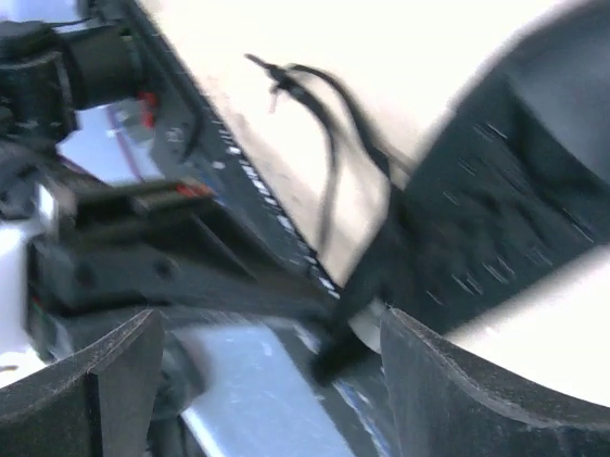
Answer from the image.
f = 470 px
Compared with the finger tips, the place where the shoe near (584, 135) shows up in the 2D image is higher.
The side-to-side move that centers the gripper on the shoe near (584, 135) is 0.103 m right.
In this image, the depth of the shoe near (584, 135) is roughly 0.153 m.
